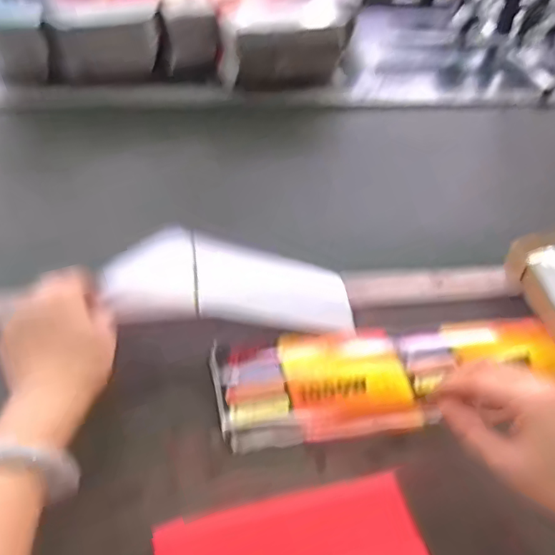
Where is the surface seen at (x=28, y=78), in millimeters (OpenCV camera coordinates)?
(-382, -305, 851)

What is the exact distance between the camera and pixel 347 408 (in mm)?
487

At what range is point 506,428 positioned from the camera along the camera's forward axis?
37.2cm

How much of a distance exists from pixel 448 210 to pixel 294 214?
0.32 meters

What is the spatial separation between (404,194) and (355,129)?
0.16 m

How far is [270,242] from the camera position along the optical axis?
4.036 feet

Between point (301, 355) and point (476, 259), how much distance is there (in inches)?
26.92

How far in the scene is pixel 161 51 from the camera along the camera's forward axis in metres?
0.88

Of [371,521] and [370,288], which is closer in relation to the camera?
[371,521]

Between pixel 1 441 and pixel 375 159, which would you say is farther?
pixel 375 159

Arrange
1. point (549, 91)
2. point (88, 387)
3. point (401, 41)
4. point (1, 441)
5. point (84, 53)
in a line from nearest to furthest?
point (1, 441) → point (88, 387) → point (84, 53) → point (549, 91) → point (401, 41)

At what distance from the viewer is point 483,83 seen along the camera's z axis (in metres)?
1.10

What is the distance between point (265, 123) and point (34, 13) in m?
0.44

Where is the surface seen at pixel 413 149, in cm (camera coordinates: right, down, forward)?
(25.3, -24.0, 103.7)

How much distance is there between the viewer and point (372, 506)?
366mm

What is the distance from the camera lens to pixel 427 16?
118.0cm

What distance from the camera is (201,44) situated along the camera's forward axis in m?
0.87

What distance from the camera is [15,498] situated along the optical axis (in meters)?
0.30

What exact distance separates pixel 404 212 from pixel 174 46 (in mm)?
531

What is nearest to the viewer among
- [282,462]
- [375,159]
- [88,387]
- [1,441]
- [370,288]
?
[1,441]

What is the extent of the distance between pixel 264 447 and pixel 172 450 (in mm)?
76

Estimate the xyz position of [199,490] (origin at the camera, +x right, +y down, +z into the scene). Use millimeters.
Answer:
(-61, 169, 440)

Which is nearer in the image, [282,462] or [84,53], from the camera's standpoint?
[282,462]
